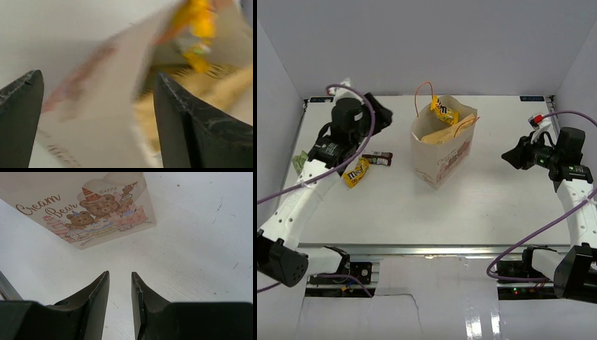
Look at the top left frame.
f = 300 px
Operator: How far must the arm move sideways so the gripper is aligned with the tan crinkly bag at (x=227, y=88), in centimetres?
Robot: 14.3 cm to the right.
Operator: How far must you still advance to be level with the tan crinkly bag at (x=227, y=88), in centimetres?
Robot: 9.7 cm.
